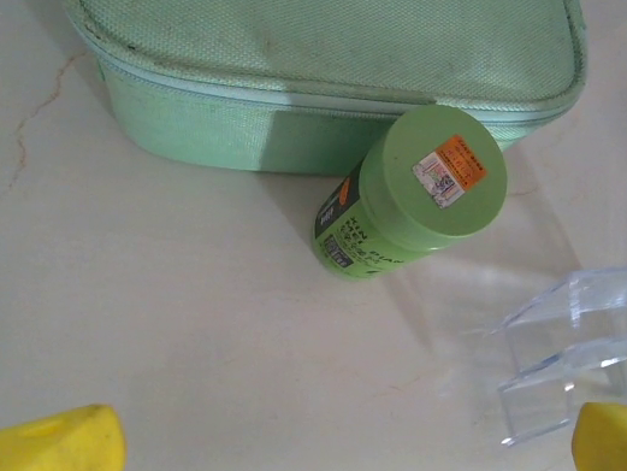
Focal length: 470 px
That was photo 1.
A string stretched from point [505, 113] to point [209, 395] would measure 7.3 inches.
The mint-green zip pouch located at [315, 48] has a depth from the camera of 7.0 inches.
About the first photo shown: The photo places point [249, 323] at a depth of 9.4 inches.
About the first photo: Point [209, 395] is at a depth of 8.9 inches.
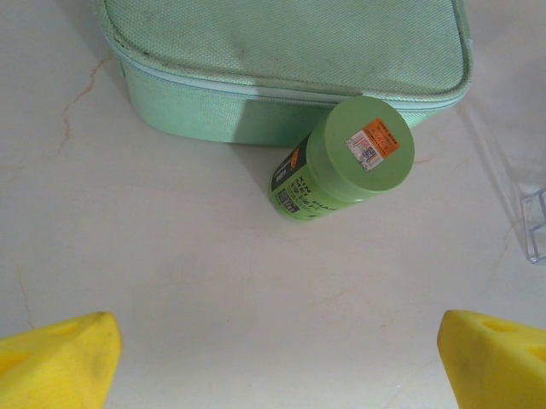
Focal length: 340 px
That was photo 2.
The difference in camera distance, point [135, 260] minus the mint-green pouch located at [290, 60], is 1.8 inches.
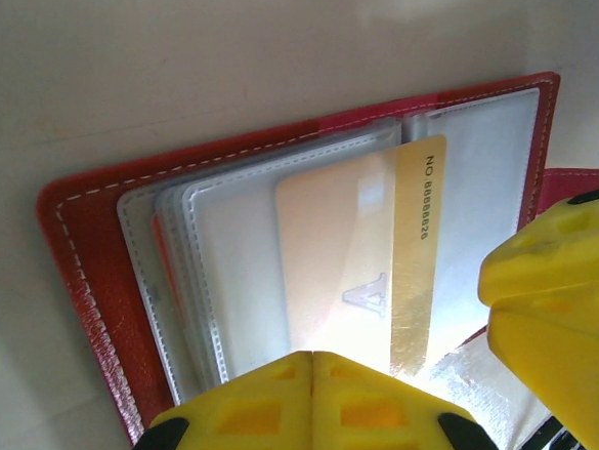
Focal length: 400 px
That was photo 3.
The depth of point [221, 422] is 2.6 inches.
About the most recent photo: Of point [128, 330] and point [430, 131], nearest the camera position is point [128, 330].
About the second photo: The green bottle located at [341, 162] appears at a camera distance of 6.1 inches.
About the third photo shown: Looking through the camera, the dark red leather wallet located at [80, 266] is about 2.9 inches away.
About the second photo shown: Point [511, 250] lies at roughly 11.8 inches from the camera.
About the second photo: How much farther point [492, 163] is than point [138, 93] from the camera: 4.6 inches.
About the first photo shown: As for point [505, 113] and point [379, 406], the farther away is point [379, 406].
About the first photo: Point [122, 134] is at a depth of 9.7 inches.
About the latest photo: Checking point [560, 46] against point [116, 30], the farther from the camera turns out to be point [560, 46].
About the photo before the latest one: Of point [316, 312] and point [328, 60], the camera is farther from point [316, 312].
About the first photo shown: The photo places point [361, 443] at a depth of 9.3 inches.
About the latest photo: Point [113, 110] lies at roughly 2.9 inches from the camera.
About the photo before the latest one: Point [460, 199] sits 11.7 inches from the camera.
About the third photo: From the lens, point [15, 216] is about 2.7 inches away.
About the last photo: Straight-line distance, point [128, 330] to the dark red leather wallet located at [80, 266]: 0.7 inches.
